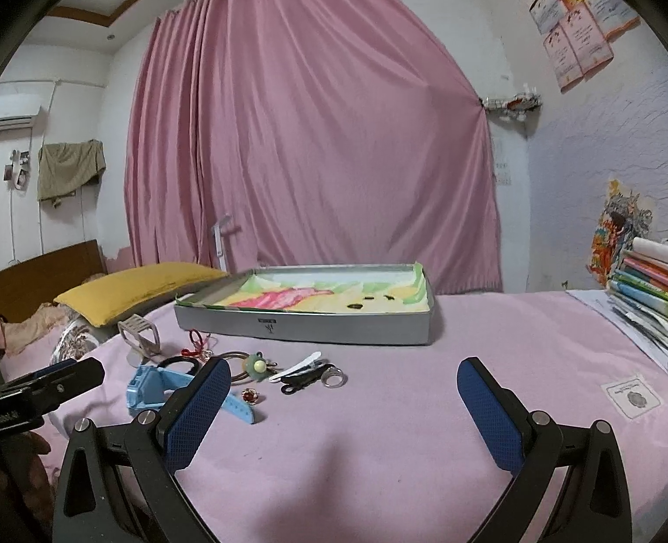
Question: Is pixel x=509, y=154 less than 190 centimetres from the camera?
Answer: Yes

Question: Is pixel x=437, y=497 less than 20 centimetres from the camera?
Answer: Yes

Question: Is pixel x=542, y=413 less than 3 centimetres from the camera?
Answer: No

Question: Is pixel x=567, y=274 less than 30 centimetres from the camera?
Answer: No

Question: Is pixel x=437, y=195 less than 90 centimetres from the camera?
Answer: No

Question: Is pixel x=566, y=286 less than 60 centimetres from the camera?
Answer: No

